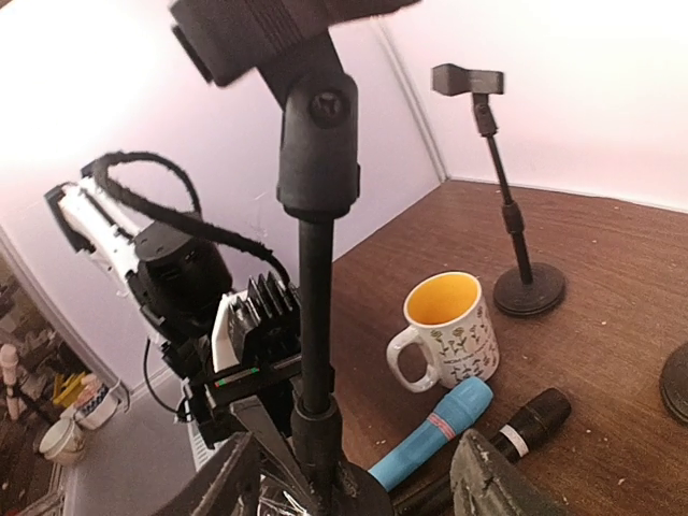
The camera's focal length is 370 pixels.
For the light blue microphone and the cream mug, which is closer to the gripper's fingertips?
the light blue microphone
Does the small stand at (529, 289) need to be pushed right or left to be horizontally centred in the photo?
left
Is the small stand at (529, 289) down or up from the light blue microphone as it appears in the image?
up
